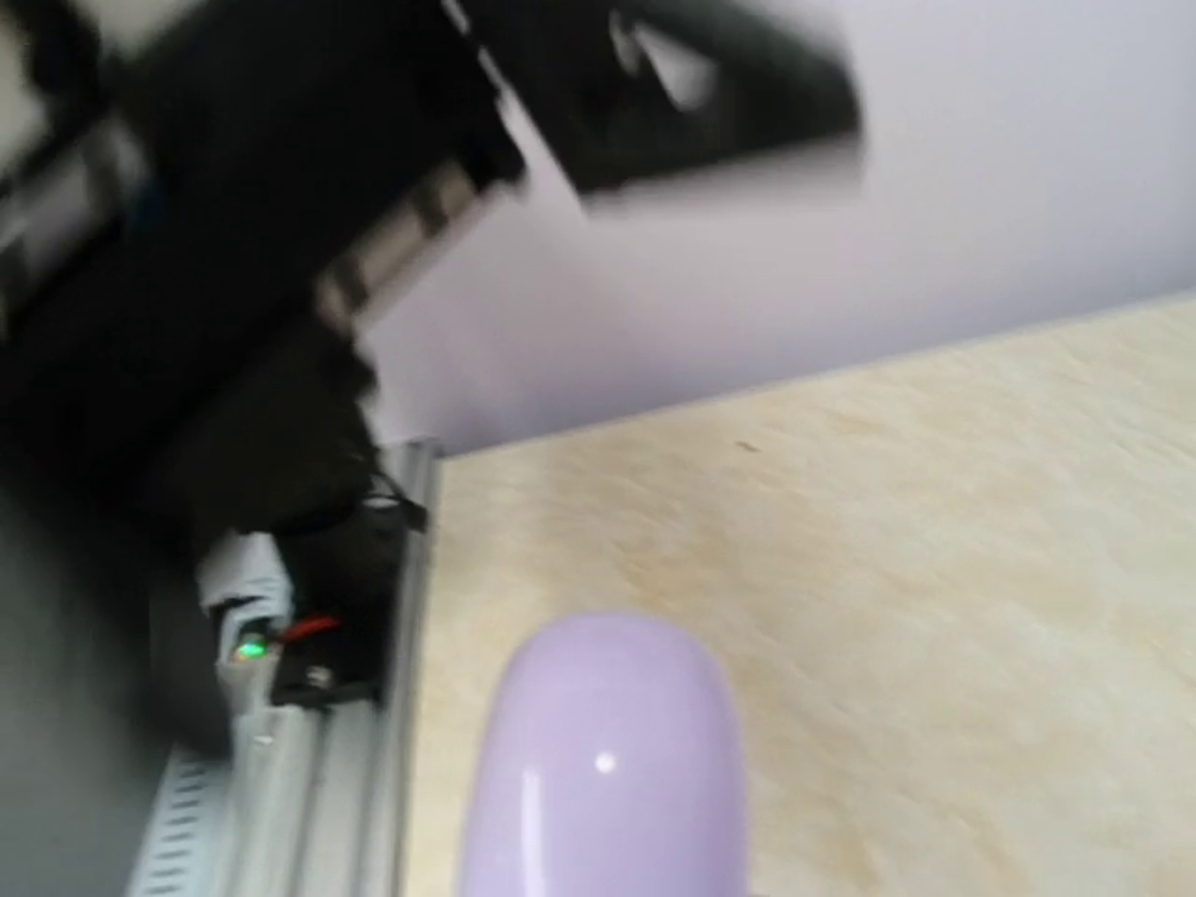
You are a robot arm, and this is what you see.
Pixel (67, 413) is twenty-seven centimetres above the tabletop.
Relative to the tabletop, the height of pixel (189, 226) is twenty-nine centimetres.
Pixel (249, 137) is thirty centimetres above the tabletop.
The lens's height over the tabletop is thirty-one centimetres.
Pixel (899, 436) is zero centimetres above the tabletop.
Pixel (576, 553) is zero centimetres above the tabletop.
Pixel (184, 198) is thirty centimetres above the tabletop.
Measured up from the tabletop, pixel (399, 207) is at twenty-nine centimetres.
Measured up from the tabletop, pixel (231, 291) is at twenty-eight centimetres.
